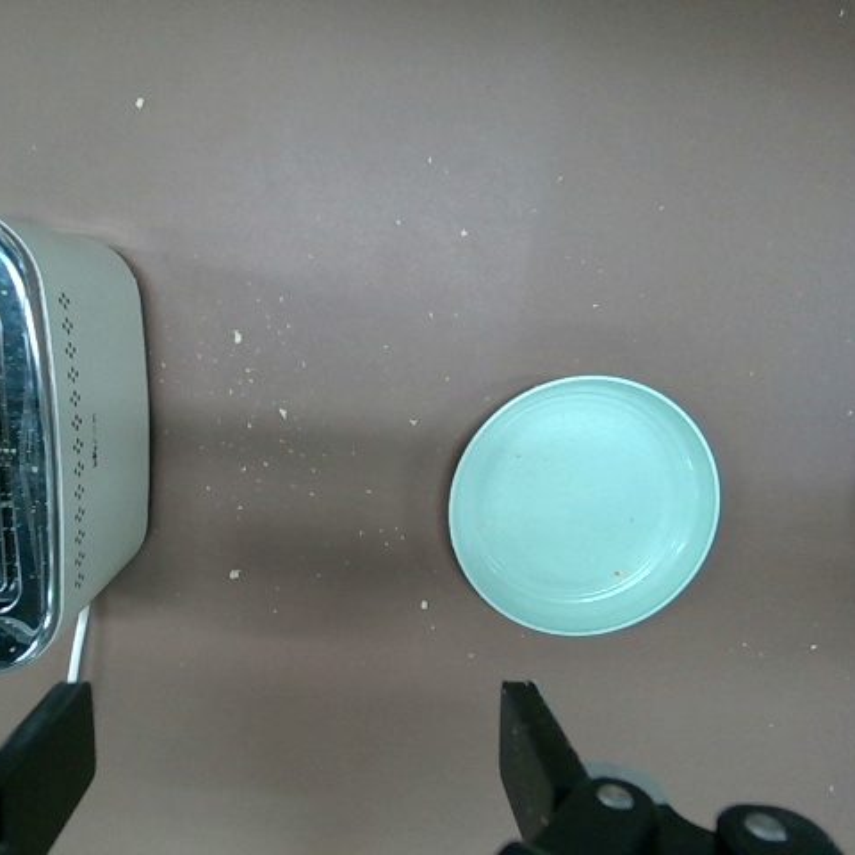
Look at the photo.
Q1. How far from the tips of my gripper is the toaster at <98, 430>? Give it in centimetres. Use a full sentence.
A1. From the fingertips, the distance to the toaster at <98, 430> comes to 29.1 centimetres.

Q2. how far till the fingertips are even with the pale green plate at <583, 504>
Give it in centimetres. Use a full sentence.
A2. Depth-wise, along the approach, the pale green plate at <583, 504> lies in front of the fingers by 36.2 centimetres.

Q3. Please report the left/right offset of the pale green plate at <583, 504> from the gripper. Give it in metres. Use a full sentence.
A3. To be in line with the pale green plate at <583, 504>, the fingertips should slide 0.194 metres right.

